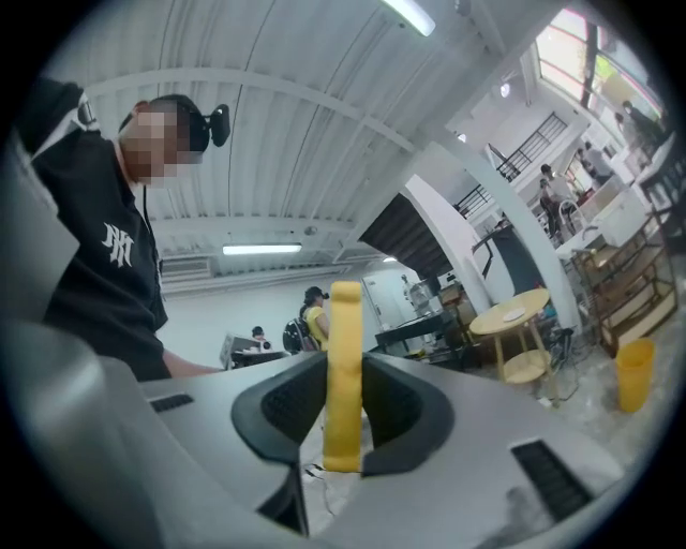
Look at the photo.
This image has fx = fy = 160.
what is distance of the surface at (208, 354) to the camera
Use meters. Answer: 2.24m
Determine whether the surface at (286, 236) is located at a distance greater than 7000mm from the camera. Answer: no
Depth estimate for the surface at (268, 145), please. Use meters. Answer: 1.30m
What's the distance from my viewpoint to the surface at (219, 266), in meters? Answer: 2.68m
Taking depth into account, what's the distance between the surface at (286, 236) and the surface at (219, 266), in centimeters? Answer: 150cm
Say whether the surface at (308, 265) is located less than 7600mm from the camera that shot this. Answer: yes
